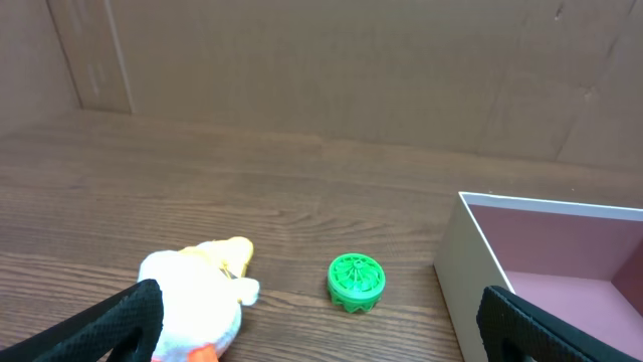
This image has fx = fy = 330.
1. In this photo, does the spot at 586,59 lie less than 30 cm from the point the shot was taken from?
no
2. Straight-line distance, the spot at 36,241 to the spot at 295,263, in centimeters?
Approximately 26.5 cm.
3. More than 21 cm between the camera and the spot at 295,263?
yes
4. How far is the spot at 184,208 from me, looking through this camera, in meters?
Close to 0.397 m.
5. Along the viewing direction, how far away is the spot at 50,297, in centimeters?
About 27.6 cm.
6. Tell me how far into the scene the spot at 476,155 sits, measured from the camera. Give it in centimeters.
60.4 cm.
